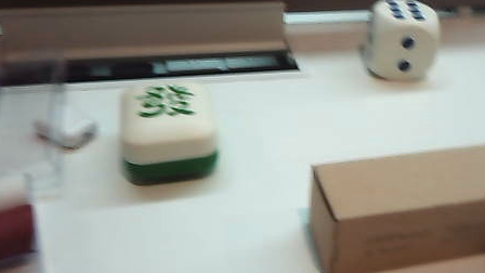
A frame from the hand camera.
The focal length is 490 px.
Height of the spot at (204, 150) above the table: 4 cm.
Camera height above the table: 33 cm.
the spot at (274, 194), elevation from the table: 0 cm.
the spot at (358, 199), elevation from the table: 7 cm.
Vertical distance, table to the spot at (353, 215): 7 cm.
